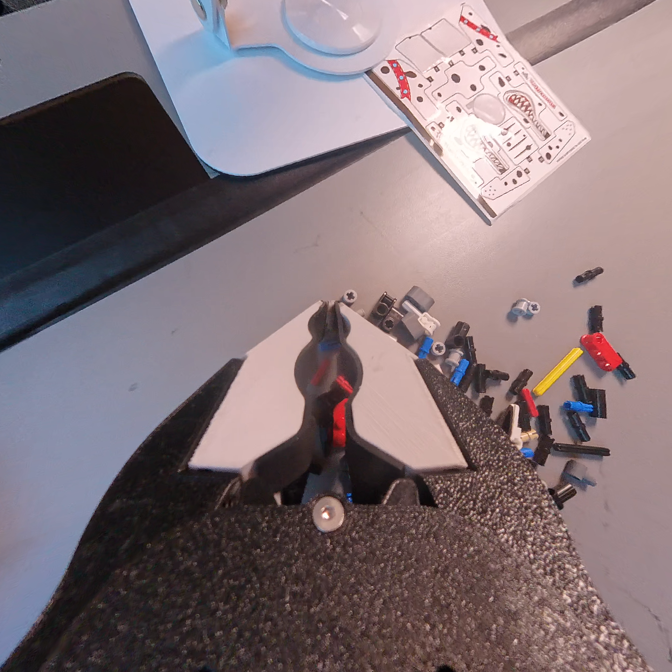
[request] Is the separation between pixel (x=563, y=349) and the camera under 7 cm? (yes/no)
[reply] No
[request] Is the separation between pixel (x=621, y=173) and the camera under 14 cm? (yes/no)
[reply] No
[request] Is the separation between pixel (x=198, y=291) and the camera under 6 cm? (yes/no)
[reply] No
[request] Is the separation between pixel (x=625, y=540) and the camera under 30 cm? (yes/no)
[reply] Yes
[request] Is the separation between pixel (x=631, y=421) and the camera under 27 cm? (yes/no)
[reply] Yes
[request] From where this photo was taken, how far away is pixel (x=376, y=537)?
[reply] Approximately 4.9 cm
